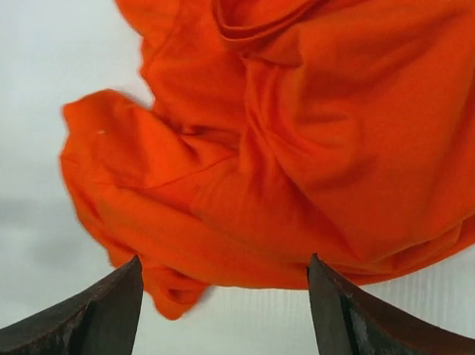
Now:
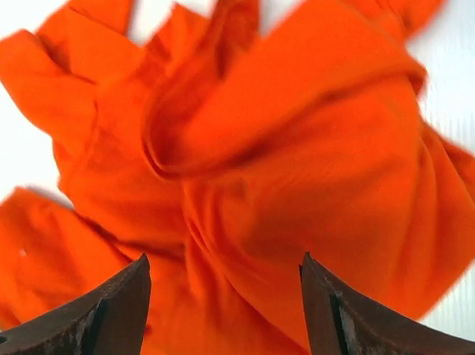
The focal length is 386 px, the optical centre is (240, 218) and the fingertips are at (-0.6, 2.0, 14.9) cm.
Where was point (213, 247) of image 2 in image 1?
[267, 126]
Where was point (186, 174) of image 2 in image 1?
[249, 37]
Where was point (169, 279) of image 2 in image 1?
[223, 161]
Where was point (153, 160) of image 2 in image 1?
[219, 22]
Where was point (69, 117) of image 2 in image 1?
[156, 12]
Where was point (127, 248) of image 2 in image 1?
[190, 138]
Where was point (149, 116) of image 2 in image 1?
out of view
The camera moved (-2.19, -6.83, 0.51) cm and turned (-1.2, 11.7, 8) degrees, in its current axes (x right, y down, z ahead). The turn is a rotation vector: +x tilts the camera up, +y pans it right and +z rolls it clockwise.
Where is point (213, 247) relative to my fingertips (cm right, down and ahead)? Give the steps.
Match in image 1: (267, 126)
Lens distortion: small
With the camera's turn undone = (267, 126) rotated by (1.2, -11.7, -8) degrees = (174, 119)
Shift in y = 119 - 247 = -128 px
Pixels from centre = 119 - 218 = -99 px
Depth = (focal length * move down - pixels from centre * move ahead) / shift = (386 * (-6.83) - (-99) * 0.51) / (-128) = (-2636.38 - (-50.49)) / (-128) = -2585.89 / (-128) = 20.2 cm
Right of the camera = (x - centre x) * depth / focal length = (213 - 240) * 20.2 / 386 = -1.4 cm
Down from the camera = (y - centre y) * depth / focal length = (247 - 218) * 20.2 / 386 = 1.5 cm
Offset = (right, down, depth) - fingertips = (-1.4, 1.5, 20.2) - (-0.6, 2.0, 14.9) = (-0.8, -0.5, 5.3) cm
Between the fingers? no
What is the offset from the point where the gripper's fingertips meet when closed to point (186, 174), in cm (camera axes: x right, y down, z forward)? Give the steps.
Match in image 1: (249, 37)
Lens distortion: small
With the camera's turn undone = (249, 37) rotated by (1.2, -11.7, -8) degrees = (142, 29)
Shift in y = 29 - 174 = -145 px
Pixels from centre = 29 - 218 = -189 px
Depth = (focal length * move down - pixels from centre * move ahead) / shift = (386 * (-6.83) - (-189) * 0.51) / (-145) = (-2636.38 - (-96.39)) / (-145) = -2539.99 / (-145) = 17.5 cm
Right of the camera = (x - centre x) * depth / focal length = (186 - 240) * 17.5 / 386 = -2.4 cm
Down from the camera = (y - centre y) * depth / focal length = (174 - 218) * 17.5 / 386 = -2.0 cm
Offset = (right, down, depth) - fingertips = (-2.4, -2.0, 17.5) - (-0.6, 2.0, 14.9) = (-1.8, -4.0, 2.6) cm
Between the fingers? no
